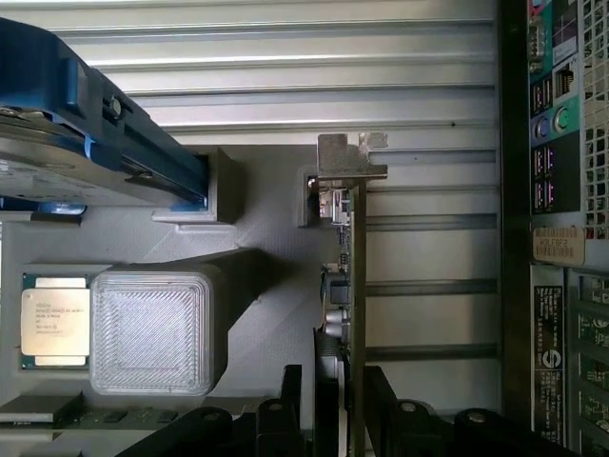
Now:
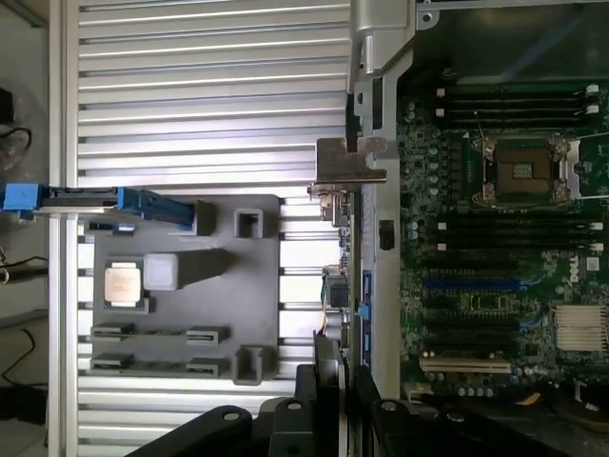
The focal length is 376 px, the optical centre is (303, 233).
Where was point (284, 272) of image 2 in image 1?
[373, 292]
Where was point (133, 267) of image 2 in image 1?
[80, 286]
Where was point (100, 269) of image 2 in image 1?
[12, 292]
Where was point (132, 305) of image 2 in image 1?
[79, 362]
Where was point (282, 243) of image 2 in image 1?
[369, 238]
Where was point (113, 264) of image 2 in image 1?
[39, 280]
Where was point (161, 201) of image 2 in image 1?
[142, 121]
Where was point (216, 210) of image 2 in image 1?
[248, 178]
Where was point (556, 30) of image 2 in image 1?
out of view
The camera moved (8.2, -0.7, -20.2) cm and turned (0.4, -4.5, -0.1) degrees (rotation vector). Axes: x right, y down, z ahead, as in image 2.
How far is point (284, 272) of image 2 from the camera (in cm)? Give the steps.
In image 1: (373, 292)
Lens distortion: small
Without the rotation = (373, 292) rotated by (-0.4, 4.5, 0.1) degrees = (404, 296)
Disparity in x = 404 - 284 = 120 px
Pixels from centre = 404 - 303 = 101 px
Depth = (focal length × move right - pixels from centre × move ahead) / disparity = (376 × 8.2 - 101 × (-20.2)) / 120 = (3083.2 - (-2040.2)) / 120 = 5123.4 / 120 = 42.7 cm
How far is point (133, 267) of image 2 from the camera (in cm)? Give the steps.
In image 1: (80, 286)
Lens distortion: small
Without the rotation = (80, 286) rotated by (-0.4, 4.5, 0.1) degrees = (118, 286)
Disparity in y = 286 - 267 = 19 px
Pixels from centre = 286 - 233 = 53 px
Depth = (focal length × move down - pixels from centre × move ahead) / disparity = (376 × (-0.7) - 53 × (-20.2)) / 19 = (-263.2 - (-1070.6)) / 19 = 807.4 / 19 = 42.5 cm
